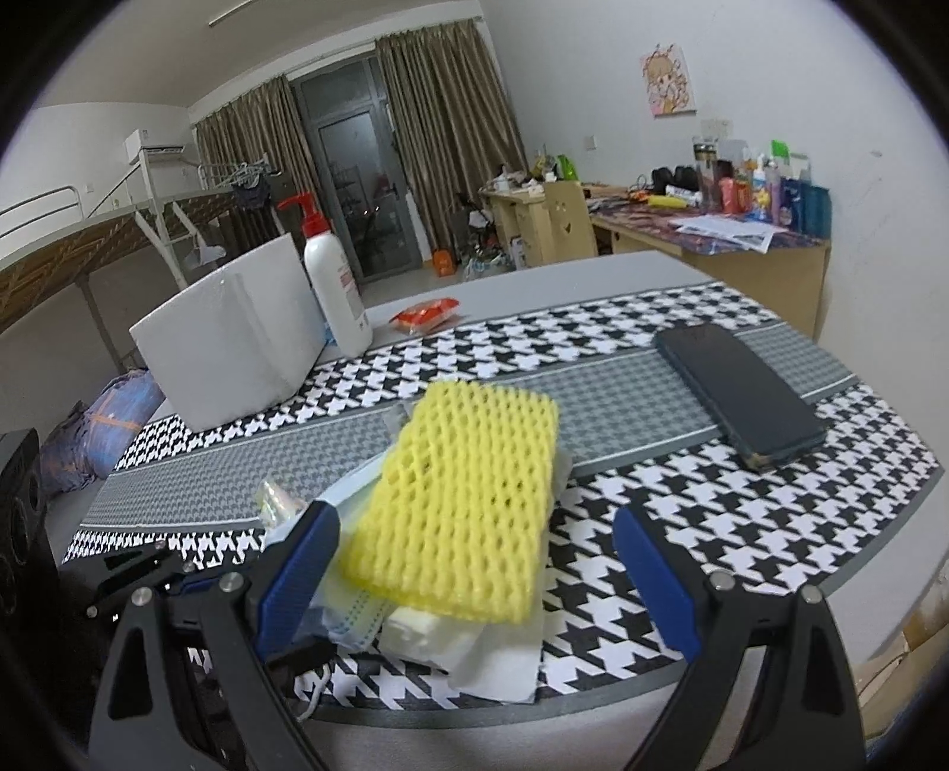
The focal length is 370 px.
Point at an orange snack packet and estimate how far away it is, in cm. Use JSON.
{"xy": [424, 312], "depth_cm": 40.0}
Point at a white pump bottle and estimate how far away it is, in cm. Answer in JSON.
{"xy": [336, 285], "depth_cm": 35.5}
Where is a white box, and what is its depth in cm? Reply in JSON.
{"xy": [232, 338], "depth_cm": 29.7}
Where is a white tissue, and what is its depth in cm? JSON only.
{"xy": [464, 645], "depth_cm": 11.0}
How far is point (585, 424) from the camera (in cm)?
23.5
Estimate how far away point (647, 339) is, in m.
0.30
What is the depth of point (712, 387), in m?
0.21
